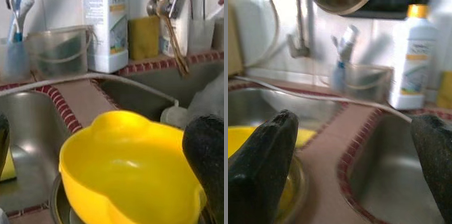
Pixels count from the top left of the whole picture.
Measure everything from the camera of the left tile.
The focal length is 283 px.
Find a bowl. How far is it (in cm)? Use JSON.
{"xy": [135, 179], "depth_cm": 24.2}
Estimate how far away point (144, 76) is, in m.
0.605
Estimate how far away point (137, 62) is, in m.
0.628
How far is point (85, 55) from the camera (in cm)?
54.4
